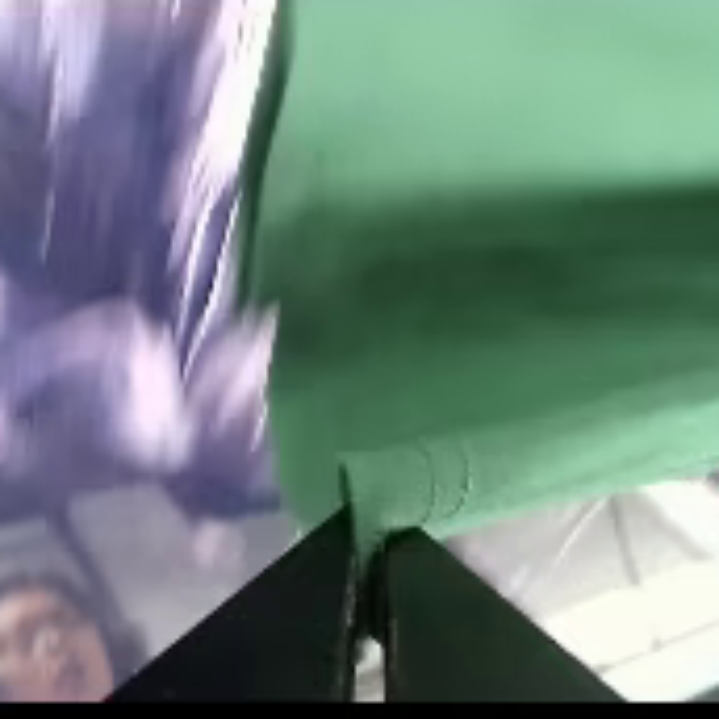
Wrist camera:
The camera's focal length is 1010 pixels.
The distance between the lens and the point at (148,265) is 22.8 centimeters.
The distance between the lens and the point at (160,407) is 24.8 centimeters.
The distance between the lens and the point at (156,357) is 24.1 centimeters.
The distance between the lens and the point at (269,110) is 22.6 centimeters.
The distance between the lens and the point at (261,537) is 28.8 centimeters.
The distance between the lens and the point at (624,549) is 40.4 centimeters.
